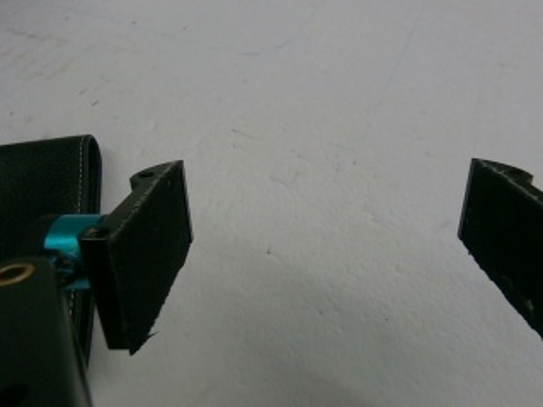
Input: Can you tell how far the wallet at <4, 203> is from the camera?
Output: 15.3 cm
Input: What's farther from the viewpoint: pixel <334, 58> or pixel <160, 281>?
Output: pixel <334, 58>
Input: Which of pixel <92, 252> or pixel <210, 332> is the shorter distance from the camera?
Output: pixel <92, 252>
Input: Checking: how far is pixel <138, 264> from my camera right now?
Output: 8.1 cm
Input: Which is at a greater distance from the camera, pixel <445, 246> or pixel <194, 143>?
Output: pixel <194, 143>
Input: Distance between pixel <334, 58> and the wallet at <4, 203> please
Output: 19.0 cm
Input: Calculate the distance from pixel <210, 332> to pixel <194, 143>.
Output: 9.7 cm
